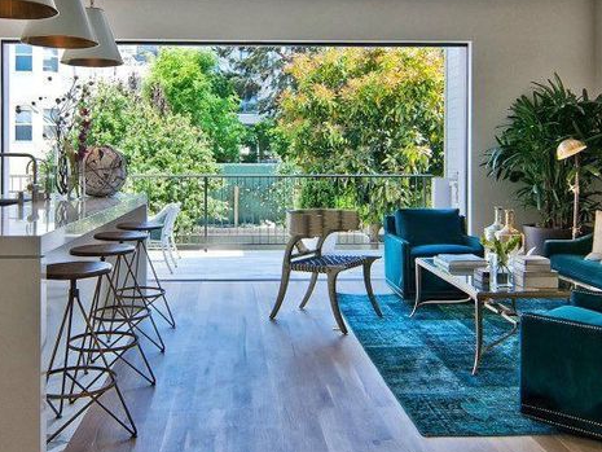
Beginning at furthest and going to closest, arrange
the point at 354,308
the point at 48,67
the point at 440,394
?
the point at 48,67, the point at 354,308, the point at 440,394

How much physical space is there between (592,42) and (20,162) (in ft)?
19.3

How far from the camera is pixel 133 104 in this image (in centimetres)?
982

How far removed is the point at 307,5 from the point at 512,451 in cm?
452

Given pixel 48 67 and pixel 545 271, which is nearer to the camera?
pixel 545 271

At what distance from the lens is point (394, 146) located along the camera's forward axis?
10.0m

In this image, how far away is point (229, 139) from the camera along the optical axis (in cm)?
1143

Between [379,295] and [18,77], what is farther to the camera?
[18,77]

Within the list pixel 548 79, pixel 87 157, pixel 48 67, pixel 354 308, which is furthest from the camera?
pixel 48 67

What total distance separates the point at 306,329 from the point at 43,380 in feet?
7.96

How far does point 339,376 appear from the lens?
145 inches

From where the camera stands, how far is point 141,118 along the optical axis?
31.9ft

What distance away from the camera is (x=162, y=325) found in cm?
479

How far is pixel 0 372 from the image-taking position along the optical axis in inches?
94.0

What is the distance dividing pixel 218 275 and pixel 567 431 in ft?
14.3

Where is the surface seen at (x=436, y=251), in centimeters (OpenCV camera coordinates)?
(109, 20, 539)

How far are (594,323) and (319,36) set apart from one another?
4093 mm

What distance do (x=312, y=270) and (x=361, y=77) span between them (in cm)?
612

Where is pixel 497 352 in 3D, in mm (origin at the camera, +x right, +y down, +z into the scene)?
(1198, 768, 4137)

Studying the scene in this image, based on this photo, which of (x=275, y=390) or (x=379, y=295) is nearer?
(x=275, y=390)

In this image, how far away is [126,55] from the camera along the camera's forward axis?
1032cm

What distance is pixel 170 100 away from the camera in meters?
10.8

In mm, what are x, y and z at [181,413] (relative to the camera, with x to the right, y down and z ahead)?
(-556, 871, 3133)
